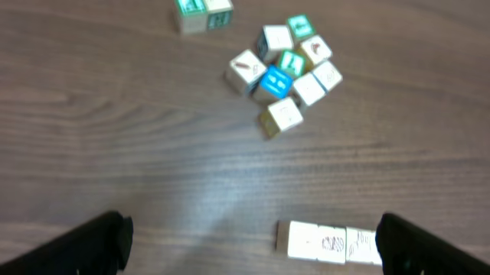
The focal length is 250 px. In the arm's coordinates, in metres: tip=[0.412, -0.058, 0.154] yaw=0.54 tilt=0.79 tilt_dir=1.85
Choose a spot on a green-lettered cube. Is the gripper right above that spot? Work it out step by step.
Green-lettered cube: at (292, 62)
Going straight down, the gripper lands at: (203, 219)
Offset right in the picture ≈ 0.086 m
Offset up in the picture ≈ 0.171 m
Picture right, in the arm's axes = (cos(yaw), sin(yaw)) = (cos(0.54), sin(0.54)) = (0.858, 0.514)
Picture up, in the arm's axes = (-sin(yaw), cos(yaw)) = (-0.514, 0.858)
Move = offset right * picture right + offset up * picture up = 0.086 * (0.858, 0.514) + 0.171 * (-0.514, 0.858) = (-0.014, 0.191) m
Goal = tip + move = (0.412, -0.058) + (-0.014, 0.191) = (0.398, 0.133) m
Length of the move = sqrt((-0.014)^2 + 0.191^2) = 0.192 m
Lined up (within 0.02 m)? 0.192 >= 0.02, so no
